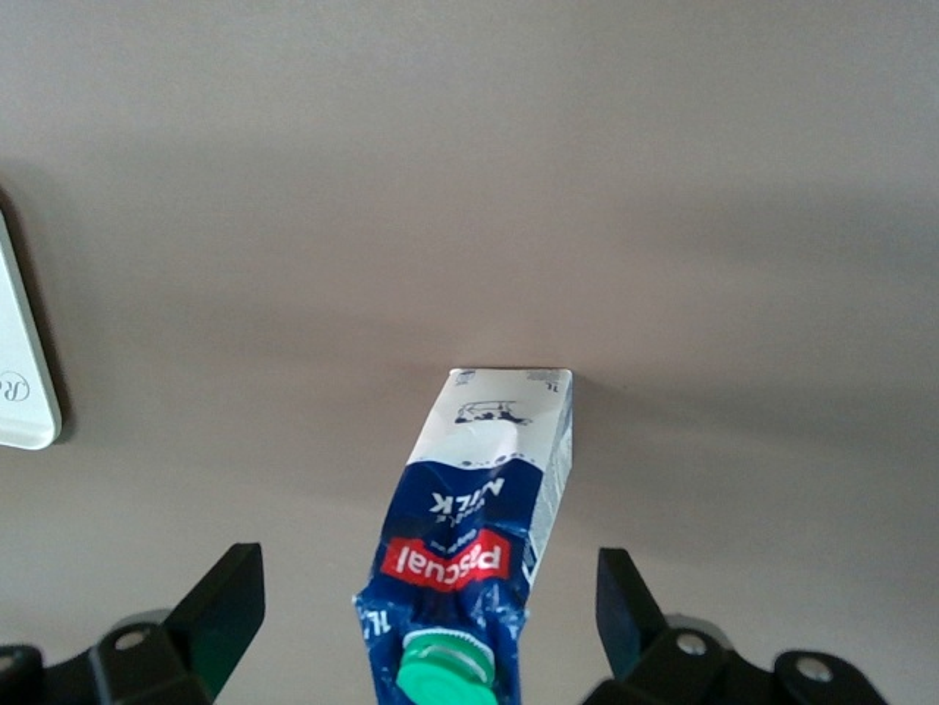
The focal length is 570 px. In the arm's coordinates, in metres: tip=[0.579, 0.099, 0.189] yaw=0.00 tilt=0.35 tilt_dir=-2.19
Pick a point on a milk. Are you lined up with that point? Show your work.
Milk: at (477, 514)
Going straight down, the gripper lands at: (518, 331)
Gap right in the image: about 0.002 m
Gap up in the image: about -0.022 m
Image right, in the arm's axes = (cos(yaw), sin(yaw)) = (cos(0.00), sin(0.00)) = (1.000, 0.000)
Image up, in the arm's axes = (-sin(yaw), cos(yaw)) = (0.000, 1.000)
Move = gap right * image right + gap up * image up = 0.002 * (1.000, 0.000) + (-0.022) * (0.000, 1.000) = (0.002, -0.022) m
Target = tip + move = (0.579, 0.099) + (0.002, -0.022) = (0.581, 0.077) m
Distance to move = sqrt(0.002^2 + (-0.022)^2) = 0.022 m
Lined up (within 0.02 m)? 0.022 >= 0.02, so no
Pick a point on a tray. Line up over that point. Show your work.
Tray: at (21, 367)
Going straight down, the gripper lands at: (518, 331)
Gap right in the image: about -0.385 m
Gap up in the image: about -0.058 m
Image right, in the arm's axes = (cos(yaw), sin(yaw)) = (cos(0.00), sin(0.00)) = (1.000, 0.000)
Image up, in the arm's axes = (-sin(yaw), cos(yaw)) = (0.000, 1.000)
Move = gap right * image right + gap up * image up = -0.385 * (1.000, 0.000) + (-0.058) * (0.000, 1.000) = (-0.385, -0.058) m
Target = tip + move = (0.579, 0.099) + (-0.385, -0.058) = (0.194, 0.041) m
Distance to move = sqrt((-0.385)^2 + (-0.058)^2) = 0.389 m
Lined up before moving (within 0.02 m)? 0.389 >= 0.02, so no
